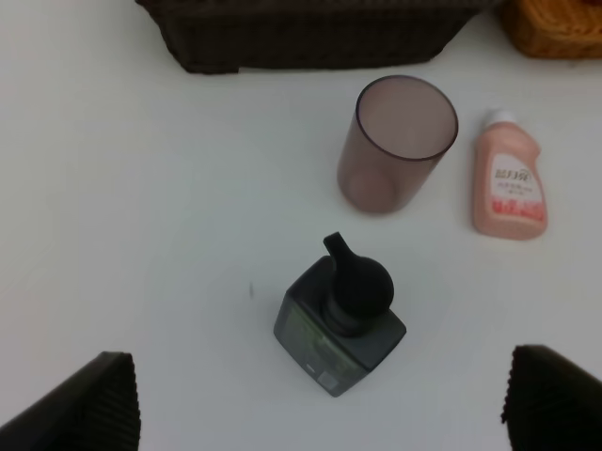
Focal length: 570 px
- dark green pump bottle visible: yep
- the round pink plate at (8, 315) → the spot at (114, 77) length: round pink plate not visible
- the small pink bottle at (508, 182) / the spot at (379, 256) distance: 118 millimeters
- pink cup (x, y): (397, 142)
